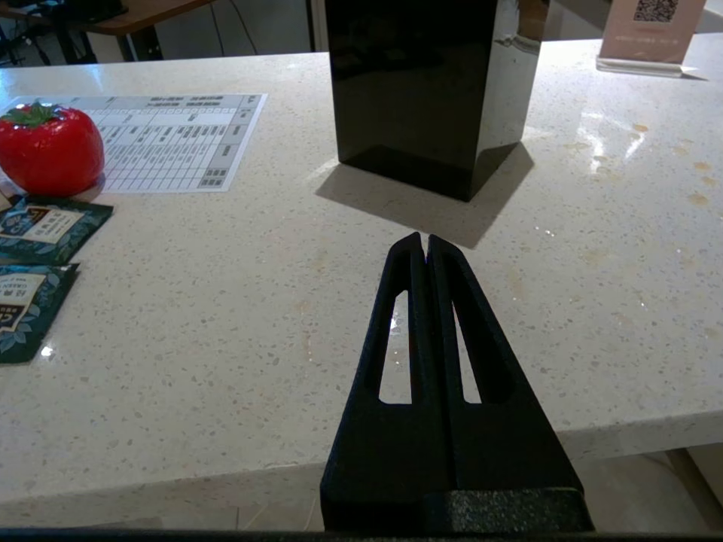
Q1. how about point x=173, y=192, is it farther than 0.9 metres from the camera
Write 1 for yes and 0 for no.
A1. 0

Q2. Tell me the distance from the viewpoint to point x=563, y=264. Answer in metres. A rough figure will do.
A2. 0.35 metres

Q3. Find the depth of point x=93, y=253. Answer in metres. A rough figure will do.
A3. 0.36 metres

Q4. distance camera point x=531, y=343
Answer in metres. A rough figure will do.
A4. 0.29 metres

Q5. I want to know how far point x=671, y=254 is from the camera. Answer in metres. A rough figure will do.
A5. 0.35 metres

Q6. Tell me the distance from the camera to point x=639, y=448. Answer in metres. A rough figure will do.
A6. 0.26 metres

